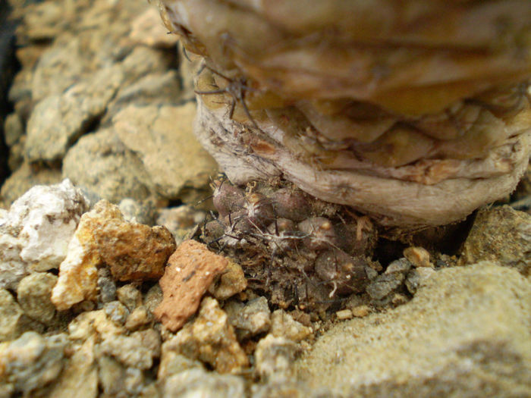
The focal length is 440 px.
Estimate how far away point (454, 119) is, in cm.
3.9
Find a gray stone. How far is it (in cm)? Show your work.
Location: (166, 146)
Edges: (130, 106), (202, 186)
Size in pixels = √((202 - 130)² + (186 - 106)²) = 108 px
Actual size ≈ 1.6 cm
Depth = focal length · actual size / size in pixels = 440 · 1.6 / 108 = 6.5 cm
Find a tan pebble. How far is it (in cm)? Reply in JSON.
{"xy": [186, 282], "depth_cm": 4.4}
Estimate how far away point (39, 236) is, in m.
0.05
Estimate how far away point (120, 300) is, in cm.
4.6
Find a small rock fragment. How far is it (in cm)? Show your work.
Location: (109, 250)
Edges: (53, 289), (162, 227)
Size in pixels = √((162 - 53)² + (289 - 227)²) = 125 px
Actual size ≈ 1.3 cm
Depth = focal length · actual size / size in pixels = 440 · 1.3 / 125 = 4.6 cm
